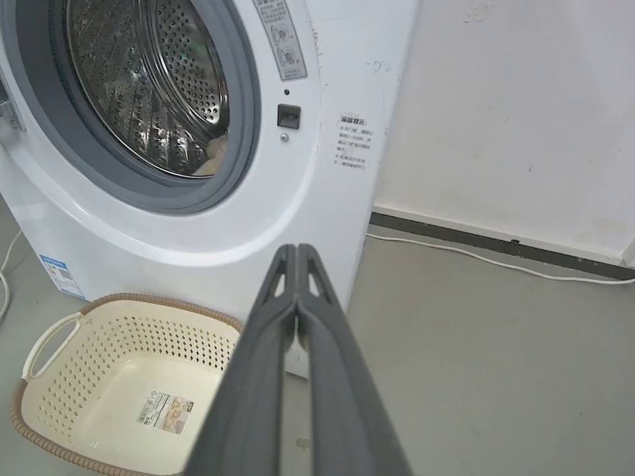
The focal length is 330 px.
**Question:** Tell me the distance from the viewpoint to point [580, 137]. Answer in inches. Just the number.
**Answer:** 28.3

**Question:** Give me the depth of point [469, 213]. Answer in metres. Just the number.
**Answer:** 0.888

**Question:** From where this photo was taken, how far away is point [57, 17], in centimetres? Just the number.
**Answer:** 37.6

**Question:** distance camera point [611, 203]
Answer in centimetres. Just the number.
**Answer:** 78.7

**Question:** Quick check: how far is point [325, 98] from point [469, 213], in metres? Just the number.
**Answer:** 0.729

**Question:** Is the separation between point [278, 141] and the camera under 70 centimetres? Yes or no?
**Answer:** Yes

